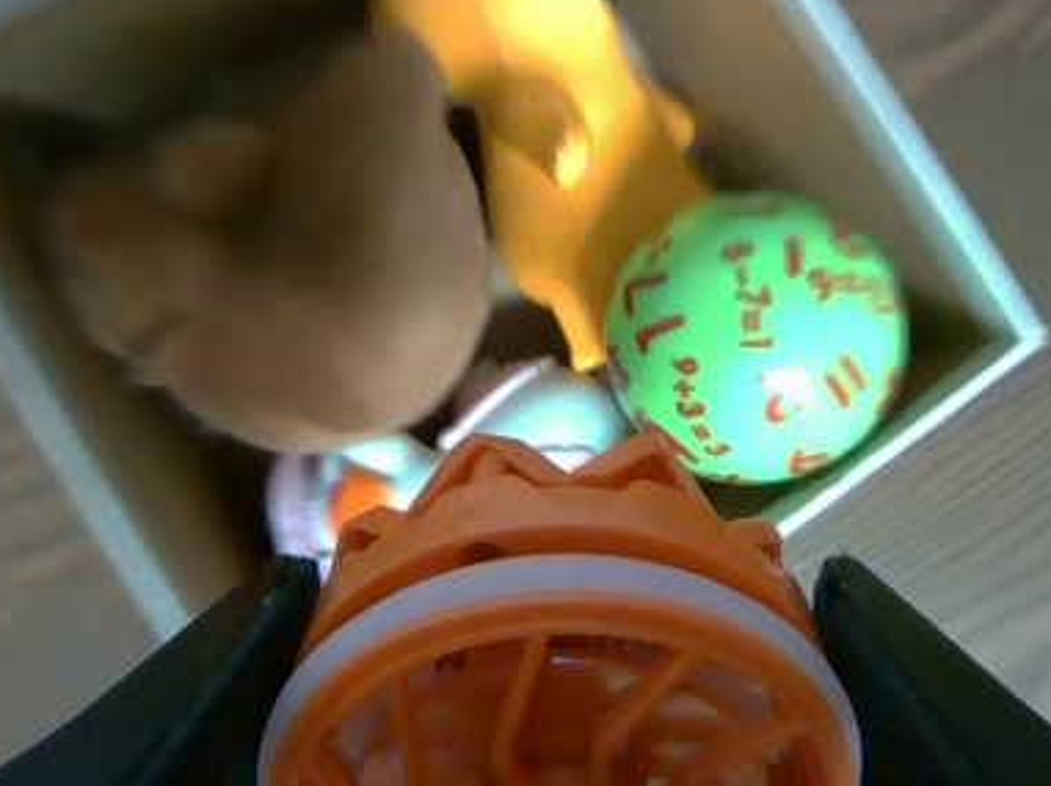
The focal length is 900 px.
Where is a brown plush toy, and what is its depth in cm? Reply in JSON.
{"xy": [268, 244], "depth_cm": 20.3}
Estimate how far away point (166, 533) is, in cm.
18.2
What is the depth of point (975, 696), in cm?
6.4
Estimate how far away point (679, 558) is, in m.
0.072
